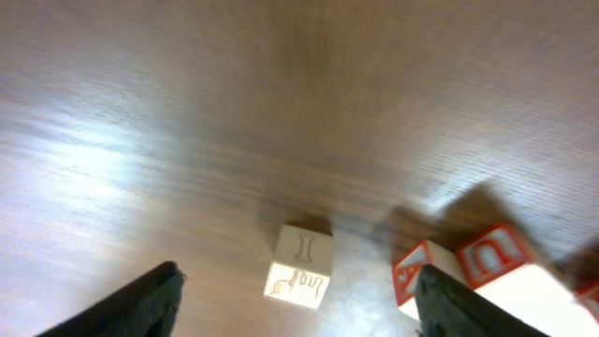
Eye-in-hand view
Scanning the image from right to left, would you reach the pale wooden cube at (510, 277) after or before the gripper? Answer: Before
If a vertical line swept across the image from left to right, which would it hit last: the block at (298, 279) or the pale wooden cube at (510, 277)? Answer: The pale wooden cube
